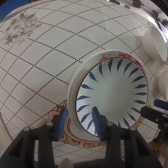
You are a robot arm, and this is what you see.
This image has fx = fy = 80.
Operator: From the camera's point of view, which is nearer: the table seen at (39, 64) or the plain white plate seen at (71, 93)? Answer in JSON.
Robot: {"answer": "plain white plate"}
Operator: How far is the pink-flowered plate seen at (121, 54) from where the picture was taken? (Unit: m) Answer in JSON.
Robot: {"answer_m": 0.135}
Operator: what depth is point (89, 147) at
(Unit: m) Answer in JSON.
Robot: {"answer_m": 0.205}
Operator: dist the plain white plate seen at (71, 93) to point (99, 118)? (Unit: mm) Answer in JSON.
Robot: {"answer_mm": 66}
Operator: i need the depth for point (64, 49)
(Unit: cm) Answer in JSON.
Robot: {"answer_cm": 16.2}
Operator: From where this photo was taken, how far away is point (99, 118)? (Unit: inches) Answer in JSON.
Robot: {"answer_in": 3.4}
